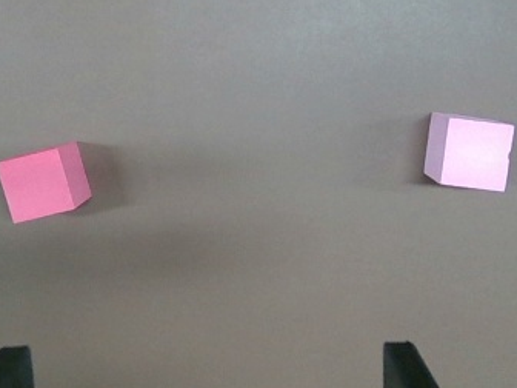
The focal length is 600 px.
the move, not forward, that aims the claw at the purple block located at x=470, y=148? Right 212 millimeters, up 4 millimeters.
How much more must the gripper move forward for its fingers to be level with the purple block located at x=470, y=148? Approx. 373 millimeters.
